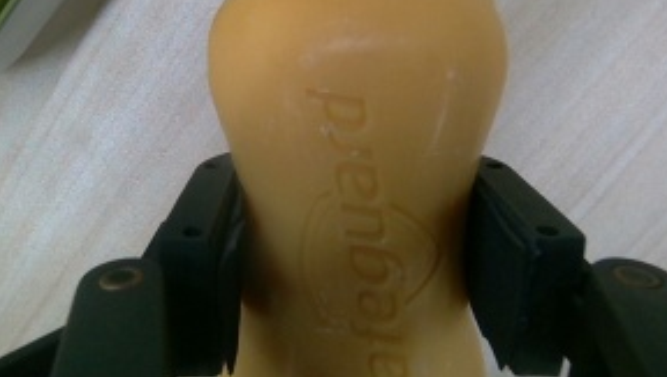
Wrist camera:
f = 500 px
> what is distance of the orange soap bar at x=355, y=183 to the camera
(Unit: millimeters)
77 mm
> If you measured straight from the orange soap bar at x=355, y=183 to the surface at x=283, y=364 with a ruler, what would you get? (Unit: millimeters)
33 mm
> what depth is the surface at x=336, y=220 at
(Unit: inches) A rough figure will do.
3 in
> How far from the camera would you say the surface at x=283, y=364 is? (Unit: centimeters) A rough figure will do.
9 cm
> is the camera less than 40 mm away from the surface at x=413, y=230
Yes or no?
no
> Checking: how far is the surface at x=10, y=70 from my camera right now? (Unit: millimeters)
125 mm
